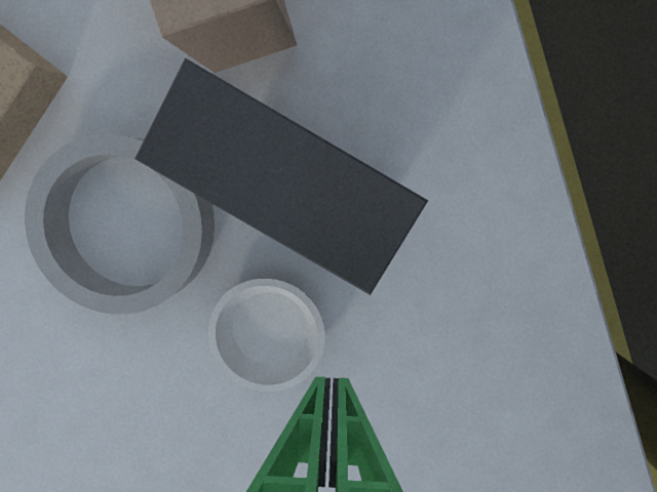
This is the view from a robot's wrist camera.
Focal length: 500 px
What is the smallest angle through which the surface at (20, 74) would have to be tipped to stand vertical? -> 89°
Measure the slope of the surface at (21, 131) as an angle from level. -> 90°
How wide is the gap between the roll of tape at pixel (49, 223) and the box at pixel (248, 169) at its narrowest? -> 0.020 metres
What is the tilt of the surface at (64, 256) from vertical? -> 0°
